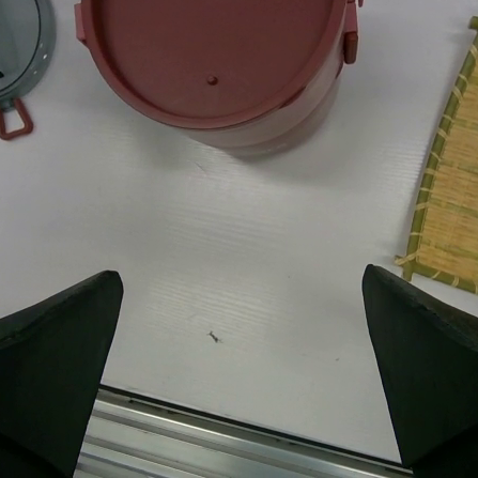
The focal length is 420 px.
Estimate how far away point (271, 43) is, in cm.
22.3
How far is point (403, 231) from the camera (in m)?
0.363
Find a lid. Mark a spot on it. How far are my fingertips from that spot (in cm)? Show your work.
Where the fingertips would meet: at (240, 279), depth ≈ 14.9 cm
Lid: at (206, 45), depth ≈ 23.0 cm
Ahead = object depth - fingertip depth = 23.0 - 14.9 = 8.1 cm
Right of the fingertips ≈ -2.2 cm
Down from the fingertips ≈ -11.7 cm
Straight-line distance = sqrt(ahead^2 + right^2 + down^2) = sqrt(8.1^2 + (-2.2)^2 + (-11.7)^2) = 14.4 cm
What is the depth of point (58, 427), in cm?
10.3
